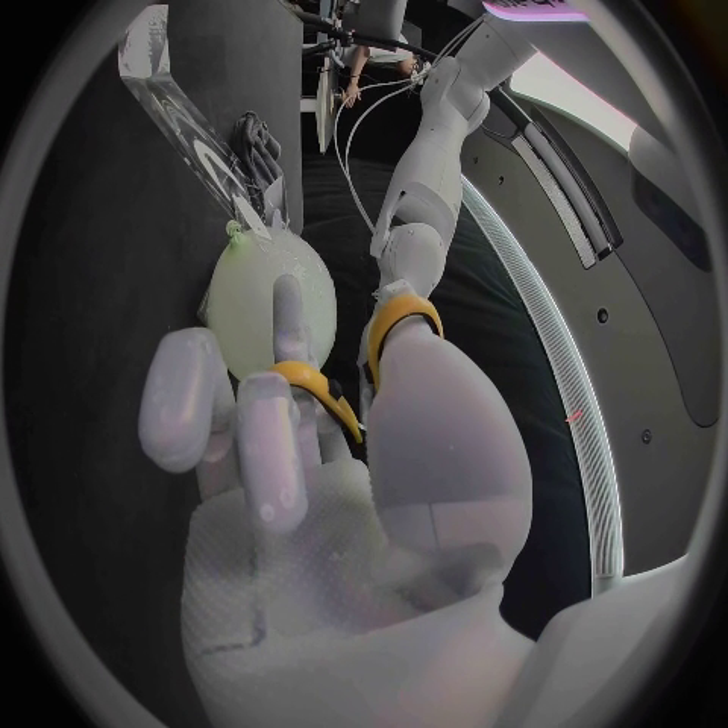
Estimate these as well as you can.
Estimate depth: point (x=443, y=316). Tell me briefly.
About 106 centimetres.

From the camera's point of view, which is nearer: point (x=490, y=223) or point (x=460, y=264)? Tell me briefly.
Looks like point (x=460, y=264).

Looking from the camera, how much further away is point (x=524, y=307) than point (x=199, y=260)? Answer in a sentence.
The gap is 110 centimetres.

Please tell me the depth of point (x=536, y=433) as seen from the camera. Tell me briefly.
About 84 centimetres from the camera.

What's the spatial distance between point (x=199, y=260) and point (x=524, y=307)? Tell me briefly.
186 centimetres or so.

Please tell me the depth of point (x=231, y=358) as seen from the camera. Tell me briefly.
Close to 19 centimetres.

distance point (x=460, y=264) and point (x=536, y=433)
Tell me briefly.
Just about 103 centimetres.

